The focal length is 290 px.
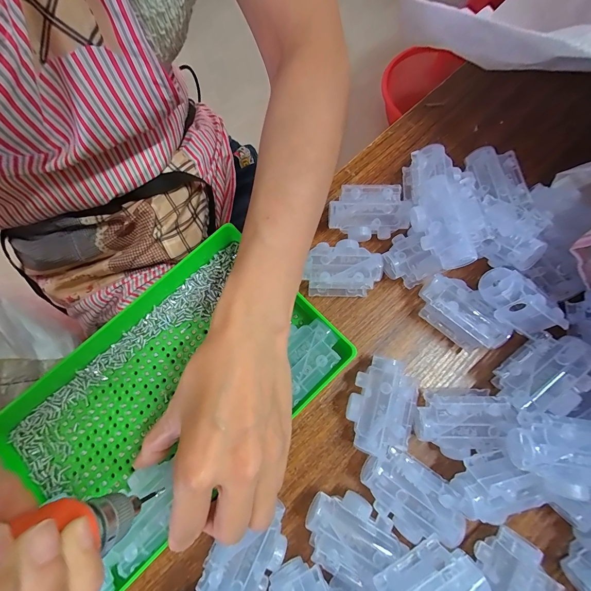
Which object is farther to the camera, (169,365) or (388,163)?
(388,163)

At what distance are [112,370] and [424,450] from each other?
262 millimetres

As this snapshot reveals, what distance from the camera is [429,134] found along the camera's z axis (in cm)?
29.4

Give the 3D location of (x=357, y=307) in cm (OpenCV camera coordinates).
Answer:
(5.5, 1.1, 25.9)

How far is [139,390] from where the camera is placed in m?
0.235

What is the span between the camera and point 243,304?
0.595ft

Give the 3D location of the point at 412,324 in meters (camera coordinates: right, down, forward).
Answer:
(0.103, 0.025, 0.255)

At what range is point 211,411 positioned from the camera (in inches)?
6.15

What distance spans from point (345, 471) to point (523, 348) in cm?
16.8

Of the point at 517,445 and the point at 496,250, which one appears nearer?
the point at 517,445

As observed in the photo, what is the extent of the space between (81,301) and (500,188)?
0.455 m

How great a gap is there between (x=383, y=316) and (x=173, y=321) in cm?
18.1

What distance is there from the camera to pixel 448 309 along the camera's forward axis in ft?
0.731

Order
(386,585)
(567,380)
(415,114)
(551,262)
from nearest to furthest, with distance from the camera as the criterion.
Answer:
(386,585), (567,380), (551,262), (415,114)

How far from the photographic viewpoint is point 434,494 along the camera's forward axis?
0.200 meters

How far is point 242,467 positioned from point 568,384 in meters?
0.227

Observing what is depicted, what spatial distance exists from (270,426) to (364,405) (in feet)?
0.277

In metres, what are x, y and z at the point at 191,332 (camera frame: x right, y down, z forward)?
(-0.088, 0.031, 0.246)

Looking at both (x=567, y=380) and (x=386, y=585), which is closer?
(x=386, y=585)

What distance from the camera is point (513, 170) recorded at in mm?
249

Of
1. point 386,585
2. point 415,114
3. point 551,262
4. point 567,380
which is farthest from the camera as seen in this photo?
point 415,114

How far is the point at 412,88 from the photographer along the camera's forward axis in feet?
3.551

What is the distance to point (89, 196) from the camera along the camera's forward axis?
0.287 metres
